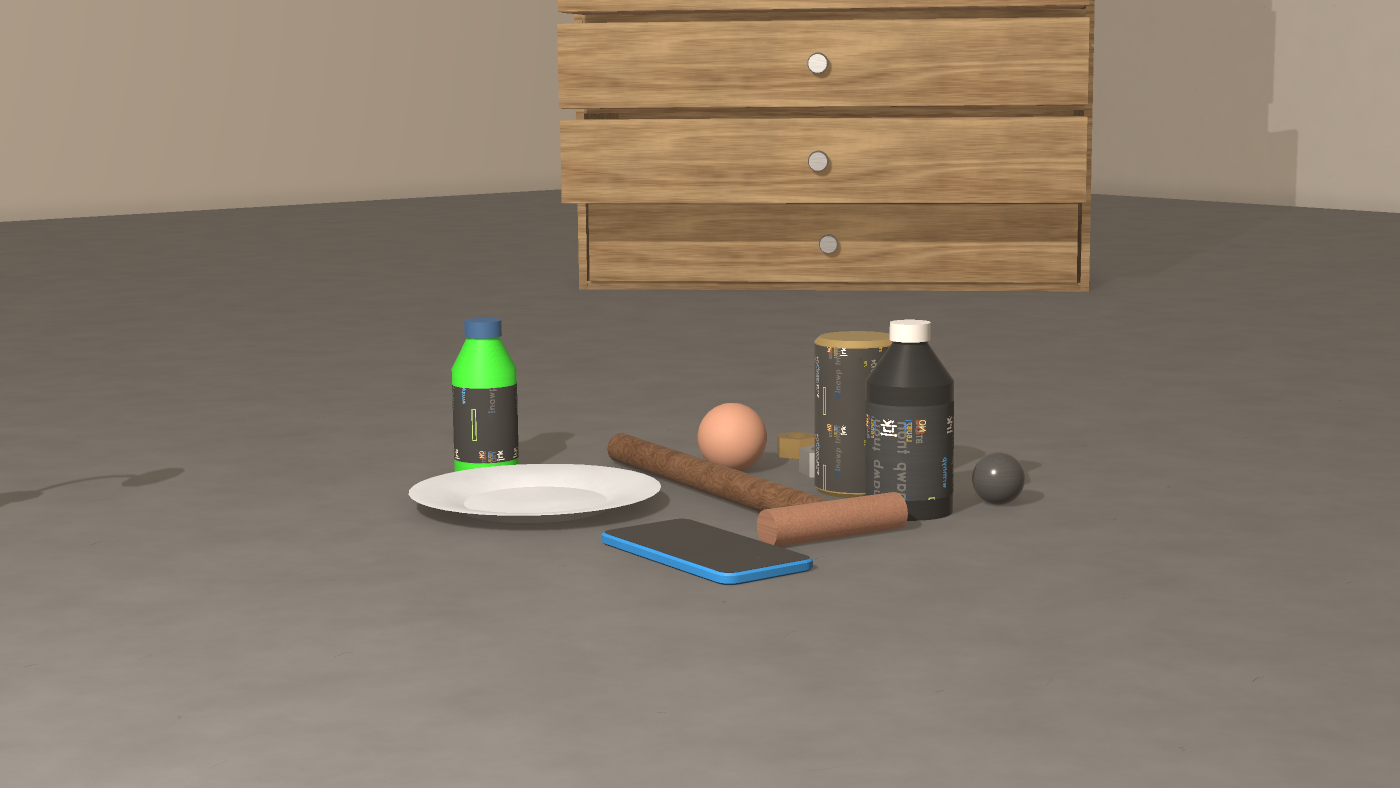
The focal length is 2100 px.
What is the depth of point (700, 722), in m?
1.08
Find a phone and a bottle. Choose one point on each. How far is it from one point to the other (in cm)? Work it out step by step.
Phone: at (707, 551), depth ≈ 141.8 cm
Bottle: at (484, 399), depth ≈ 168.6 cm
Gap across the image ≈ 20.5 cm
Depth gap = 168.6 - 141.8 = 26.8 cm
Straight-line distance = √(gap across the image² + depth gap²) = √(20.5² + 26.8²) = 33.7 cm
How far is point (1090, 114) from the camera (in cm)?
292.5
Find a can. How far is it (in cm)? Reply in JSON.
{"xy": [843, 408], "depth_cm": 160.6}
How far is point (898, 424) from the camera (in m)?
1.53
